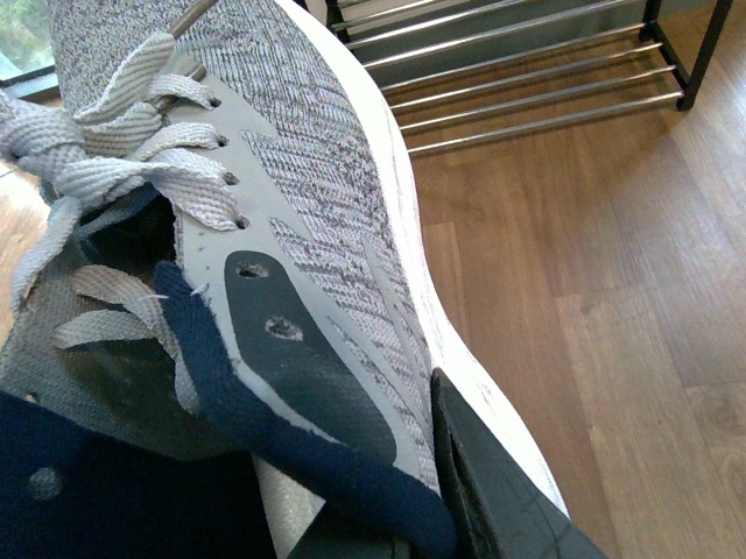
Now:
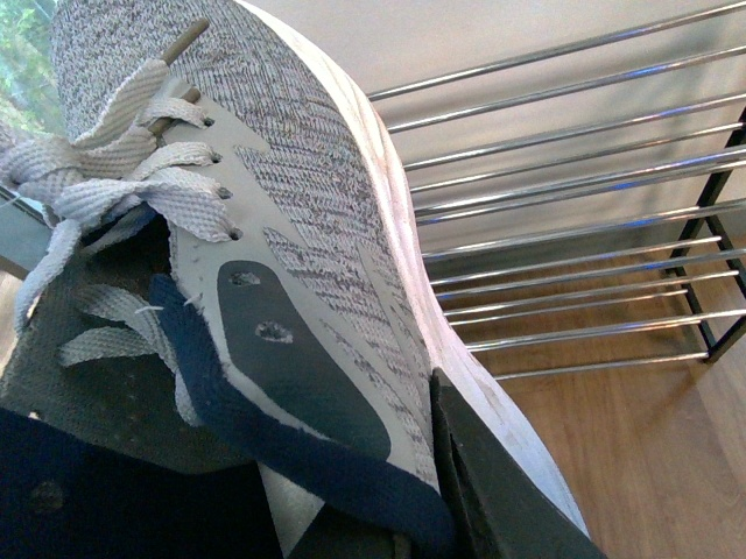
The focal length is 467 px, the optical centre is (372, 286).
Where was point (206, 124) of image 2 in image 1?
[213, 104]
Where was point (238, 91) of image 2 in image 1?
[246, 72]
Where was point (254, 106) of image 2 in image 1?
[263, 89]
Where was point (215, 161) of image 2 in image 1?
[221, 144]
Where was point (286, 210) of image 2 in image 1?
[292, 200]
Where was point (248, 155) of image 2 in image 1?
[255, 140]
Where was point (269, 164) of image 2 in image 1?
[276, 151]
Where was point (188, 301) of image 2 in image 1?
[194, 291]
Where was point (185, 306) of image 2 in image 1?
[192, 297]
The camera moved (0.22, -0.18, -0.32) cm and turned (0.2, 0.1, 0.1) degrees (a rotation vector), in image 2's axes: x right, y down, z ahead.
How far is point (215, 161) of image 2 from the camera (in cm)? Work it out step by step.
In image 1: (221, 144)
Lens distortion: small
Without the rotation = (221, 144) rotated by (-0.2, -0.1, -0.1) degrees = (220, 146)
Parallax in y = 146 - 161 = -15 px
Pixels from centre = 146 - 286 = -140 px
Depth = (focal length * move down - pixels from centre * move ahead) / parallax = (467 * (-0.18) - (-140) * (-0.32)) / (-15) = (-84.06 - 44.8) / (-15) = -128.86 / (-15) = 8.6 cm
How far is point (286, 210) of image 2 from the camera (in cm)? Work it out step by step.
In image 1: (292, 200)
Lens distortion: small
Without the rotation = (292, 200) rotated by (-0.2, -0.1, -0.1) degrees = (291, 202)
Parallax in y = 202 - 210 = -8 px, too small to triangulate
Depth ~ 9.0 cm
